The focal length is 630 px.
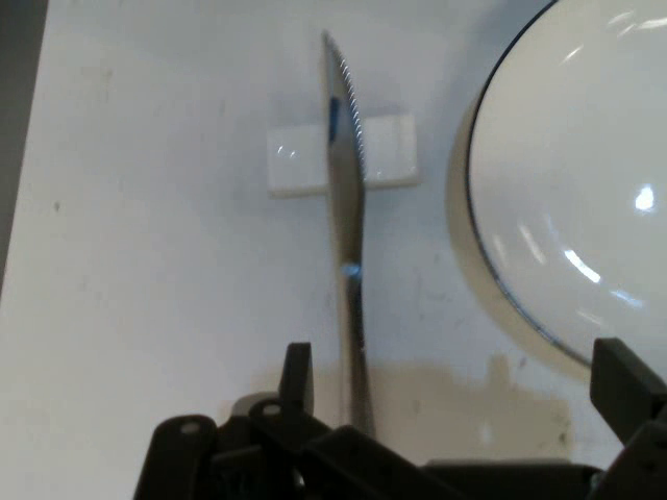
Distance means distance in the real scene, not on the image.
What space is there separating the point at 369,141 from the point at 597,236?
112 millimetres

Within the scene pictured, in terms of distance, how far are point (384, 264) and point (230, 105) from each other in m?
0.117

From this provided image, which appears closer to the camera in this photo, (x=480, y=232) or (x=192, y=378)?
(x=480, y=232)

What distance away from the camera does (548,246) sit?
0.282m

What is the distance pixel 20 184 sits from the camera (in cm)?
35.2

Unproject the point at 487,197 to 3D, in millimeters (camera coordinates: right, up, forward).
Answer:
(67, 23, 277)

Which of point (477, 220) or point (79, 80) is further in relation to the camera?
point (79, 80)

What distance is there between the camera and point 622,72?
285 millimetres

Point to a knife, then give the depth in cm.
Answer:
(344,198), 30.5 cm

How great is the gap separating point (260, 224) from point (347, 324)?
6.8 centimetres

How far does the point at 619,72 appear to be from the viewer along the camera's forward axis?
28.5cm

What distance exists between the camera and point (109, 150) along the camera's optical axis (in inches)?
13.51

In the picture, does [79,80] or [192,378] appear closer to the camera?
[192,378]

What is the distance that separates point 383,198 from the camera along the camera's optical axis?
311mm

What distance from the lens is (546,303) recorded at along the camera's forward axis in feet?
0.897

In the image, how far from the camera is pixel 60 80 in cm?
35.3

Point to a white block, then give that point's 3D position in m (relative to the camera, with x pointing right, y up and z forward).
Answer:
(390, 155), at (0.026, 0.044, 0.295)

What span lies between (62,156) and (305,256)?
0.149m

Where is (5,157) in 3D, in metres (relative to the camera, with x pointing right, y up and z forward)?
(-0.184, 0.051, 0.356)
